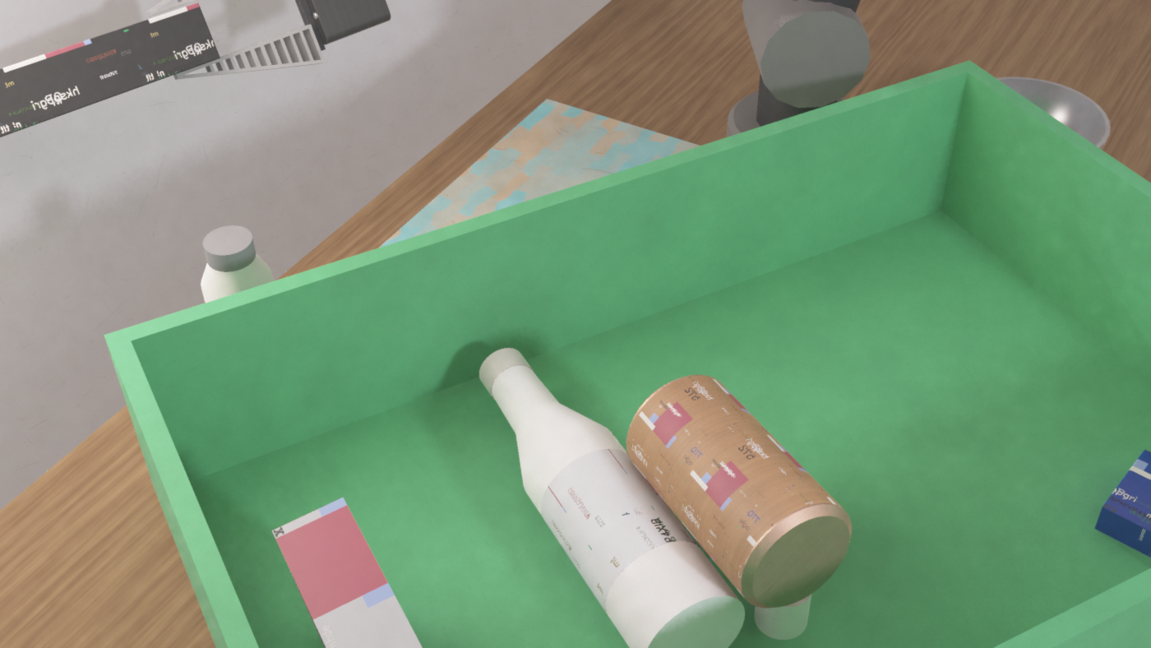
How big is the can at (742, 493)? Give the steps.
Real size ≈ 13.3 cm
Edges: (654, 391), (821, 585)
Size in pixels = √((821 − 654)² + (585 − 391)²) = 256 px
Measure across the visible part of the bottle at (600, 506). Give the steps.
Real size ≈ 5.7 cm
Edges: (558, 539), (642, 475)
Size in pixels = √((642 − 558)² + (539 − 475)²) = 106 px
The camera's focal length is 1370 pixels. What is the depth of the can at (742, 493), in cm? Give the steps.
Depth = focal length × real size ÷ size in pixels = 1370 × 13.3 ÷ 256 = 71.2 cm
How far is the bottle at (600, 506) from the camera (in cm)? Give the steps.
Depth = focal length × real size ÷ size in pixels = 1370 × 5.7 ÷ 106 = 73.7 cm
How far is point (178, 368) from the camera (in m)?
0.770
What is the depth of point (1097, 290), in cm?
89.2
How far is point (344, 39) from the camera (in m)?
1.297
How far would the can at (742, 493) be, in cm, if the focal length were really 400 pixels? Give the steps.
Depth = focal length × real size ÷ size in pixels = 400 × 13.3 ÷ 256 = 20.8 cm
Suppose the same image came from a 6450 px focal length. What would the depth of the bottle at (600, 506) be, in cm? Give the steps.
Depth = focal length × real size ÷ size in pixels = 6450 × 5.7 ÷ 106 = 346.8 cm
